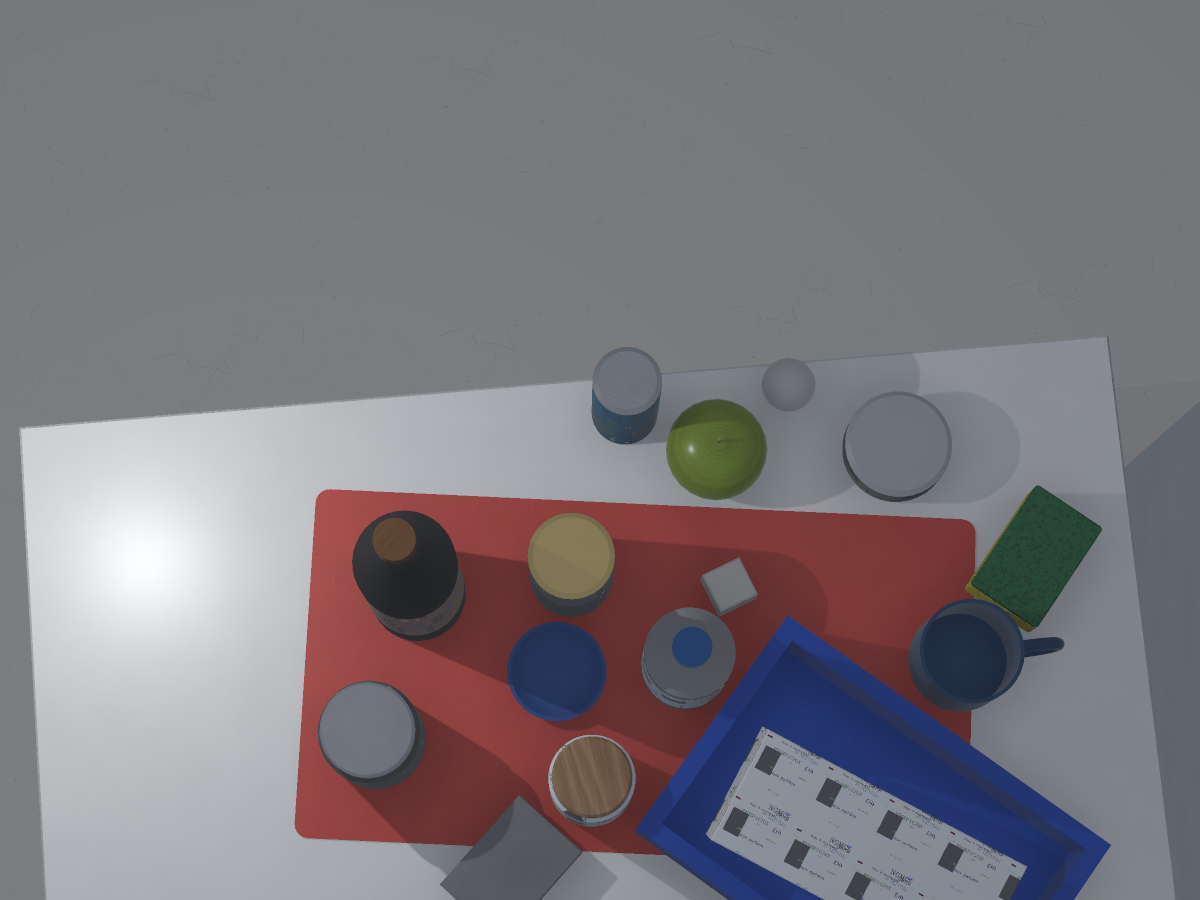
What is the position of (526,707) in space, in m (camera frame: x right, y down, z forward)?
(-0.058, 0.202, 2.213)

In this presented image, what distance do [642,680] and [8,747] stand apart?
115.7cm

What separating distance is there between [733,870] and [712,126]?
128.6cm

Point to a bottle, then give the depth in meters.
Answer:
(409, 575), 2.011 meters

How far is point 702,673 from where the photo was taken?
211.2 cm

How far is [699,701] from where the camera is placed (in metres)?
2.17

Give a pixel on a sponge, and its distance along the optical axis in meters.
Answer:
(1034, 558), 2.212 meters

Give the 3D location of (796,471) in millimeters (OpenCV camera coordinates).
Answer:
(158, 17, 2264)

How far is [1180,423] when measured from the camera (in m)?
2.78

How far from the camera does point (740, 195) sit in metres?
3.27

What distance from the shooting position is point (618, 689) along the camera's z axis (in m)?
2.23

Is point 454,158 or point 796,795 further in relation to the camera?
point 454,158

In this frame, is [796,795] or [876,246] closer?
[796,795]

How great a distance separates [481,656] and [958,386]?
1.450 feet

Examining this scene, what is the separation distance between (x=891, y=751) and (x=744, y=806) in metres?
0.17

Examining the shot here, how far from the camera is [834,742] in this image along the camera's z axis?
222.2 centimetres

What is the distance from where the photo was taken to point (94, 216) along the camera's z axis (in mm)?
3254

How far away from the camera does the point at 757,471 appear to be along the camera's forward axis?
2.21 m
